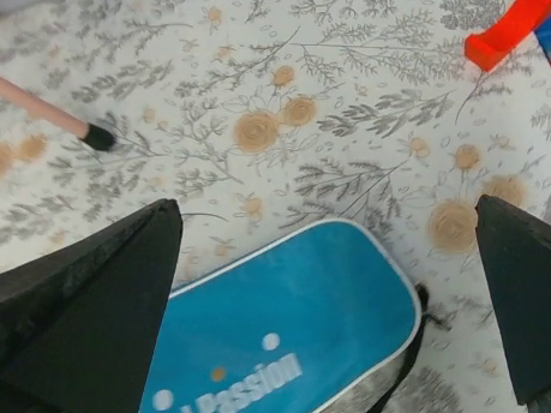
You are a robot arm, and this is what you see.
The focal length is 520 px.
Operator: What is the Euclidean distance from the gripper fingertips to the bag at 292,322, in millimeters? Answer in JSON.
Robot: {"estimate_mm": 214}
